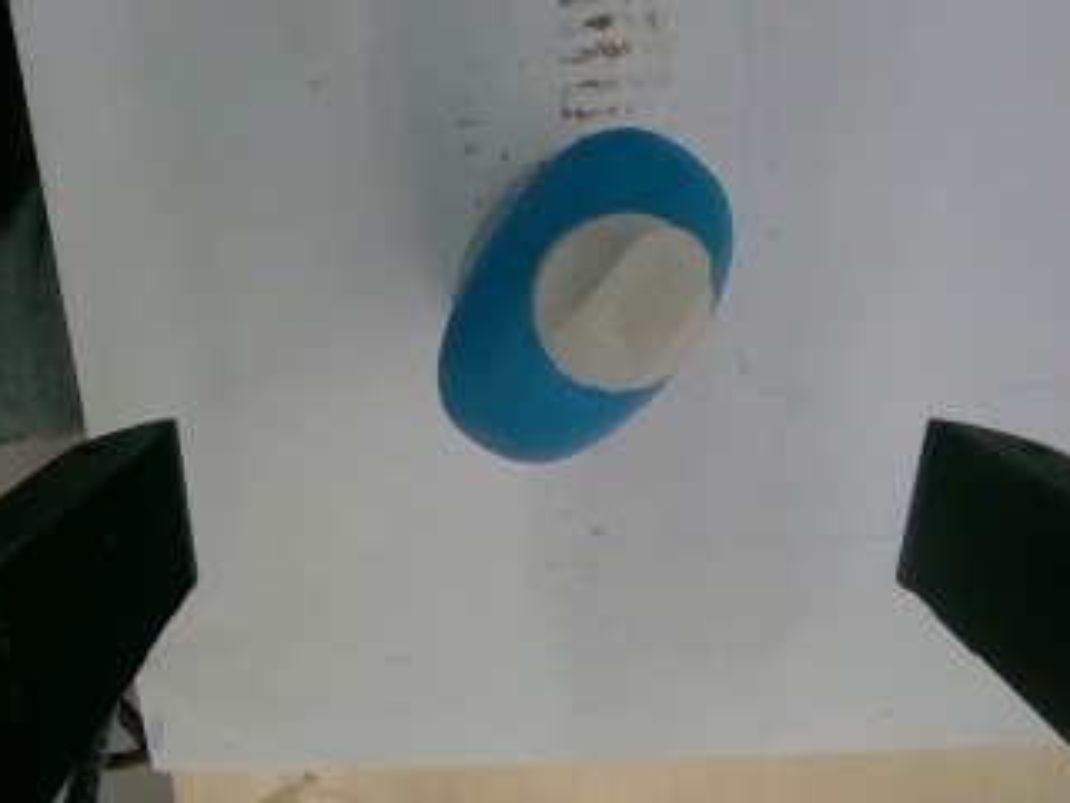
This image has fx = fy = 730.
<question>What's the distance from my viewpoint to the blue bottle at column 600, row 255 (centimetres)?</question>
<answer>12.5 cm</answer>
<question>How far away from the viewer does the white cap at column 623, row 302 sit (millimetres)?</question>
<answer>126 mm</answer>
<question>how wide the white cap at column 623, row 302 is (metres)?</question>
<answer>0.031 m</answer>
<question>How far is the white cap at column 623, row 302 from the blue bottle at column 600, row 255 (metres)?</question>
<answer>0.009 m</answer>
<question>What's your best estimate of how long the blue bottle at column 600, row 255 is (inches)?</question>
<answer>3.2 in</answer>
